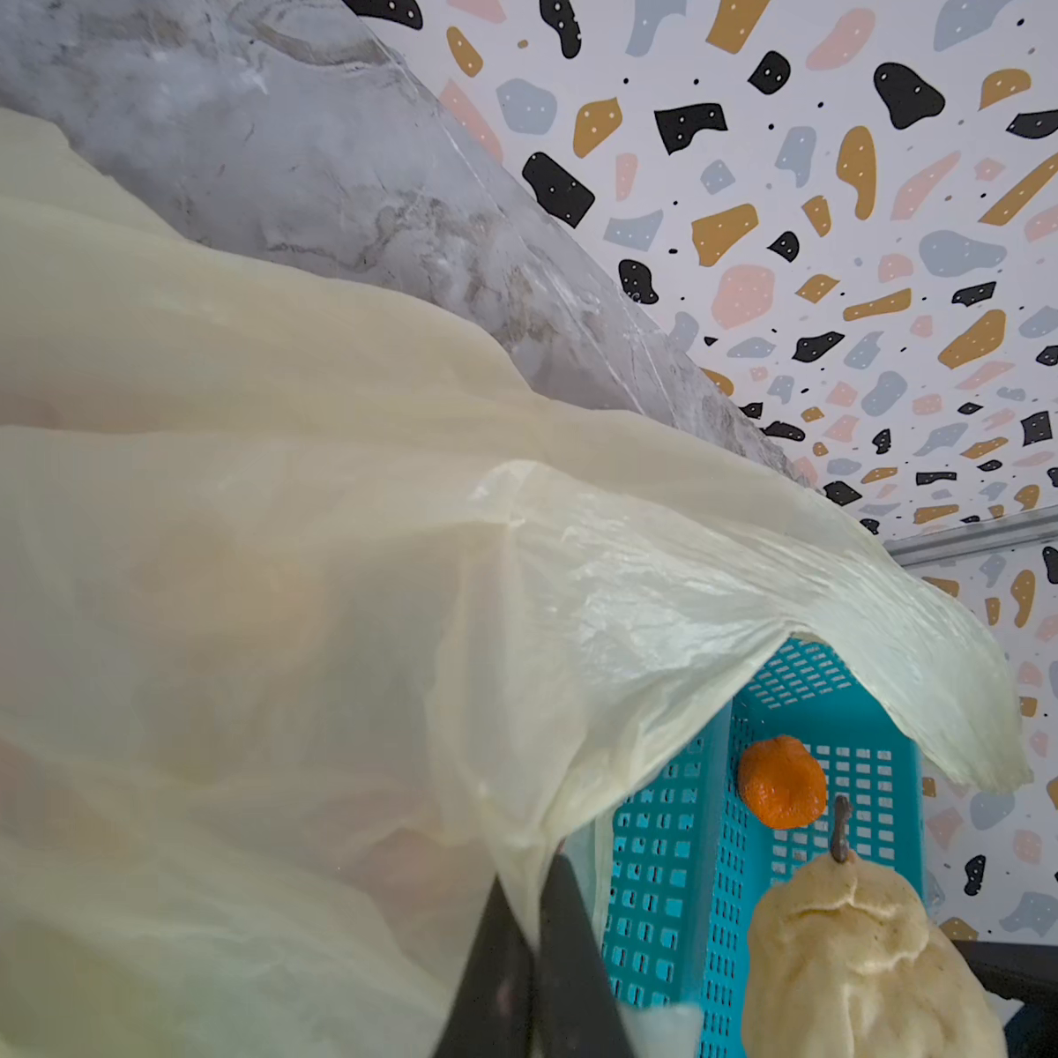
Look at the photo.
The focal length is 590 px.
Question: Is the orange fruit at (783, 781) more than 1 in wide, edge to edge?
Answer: Yes

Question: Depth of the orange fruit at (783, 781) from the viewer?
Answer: 41.3 cm, roughly.

